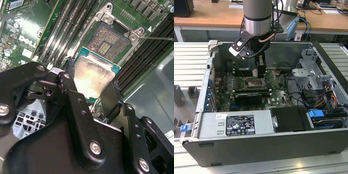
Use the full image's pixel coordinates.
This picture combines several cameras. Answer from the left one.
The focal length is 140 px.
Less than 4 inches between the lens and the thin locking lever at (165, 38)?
no
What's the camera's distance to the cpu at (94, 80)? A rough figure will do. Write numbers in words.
six inches
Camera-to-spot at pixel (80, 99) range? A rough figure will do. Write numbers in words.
three inches
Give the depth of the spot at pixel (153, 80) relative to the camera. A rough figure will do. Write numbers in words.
nine inches
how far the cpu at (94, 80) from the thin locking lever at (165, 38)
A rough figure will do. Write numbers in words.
five inches
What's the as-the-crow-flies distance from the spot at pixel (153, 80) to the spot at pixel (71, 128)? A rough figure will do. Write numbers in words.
eight inches
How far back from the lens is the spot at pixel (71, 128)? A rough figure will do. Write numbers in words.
three inches
